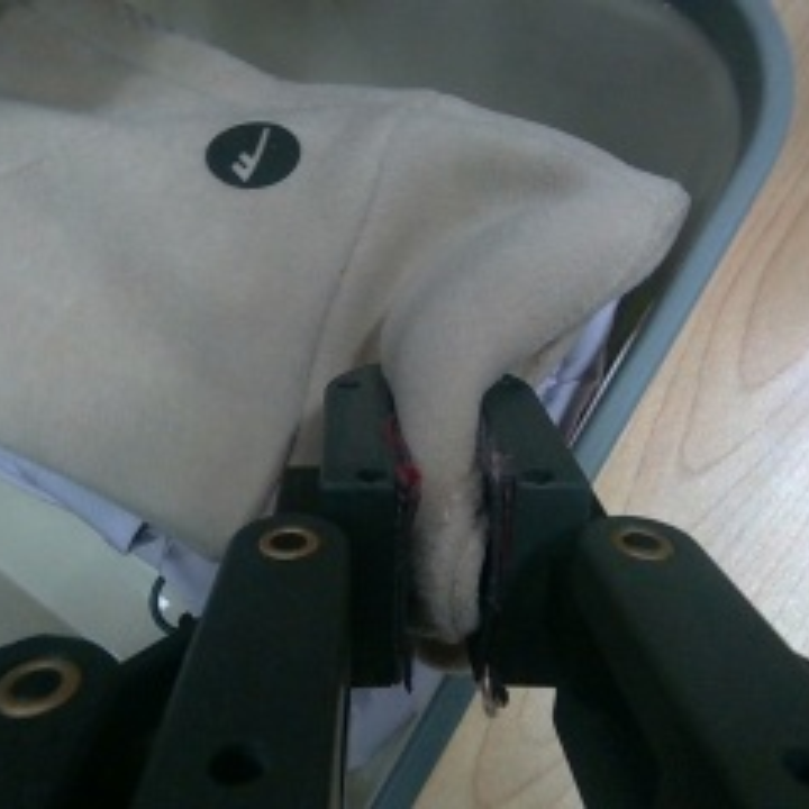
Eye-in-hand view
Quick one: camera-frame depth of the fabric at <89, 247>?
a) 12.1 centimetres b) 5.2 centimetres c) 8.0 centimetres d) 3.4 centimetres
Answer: a
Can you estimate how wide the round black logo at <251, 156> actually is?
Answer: 1.6 centimetres
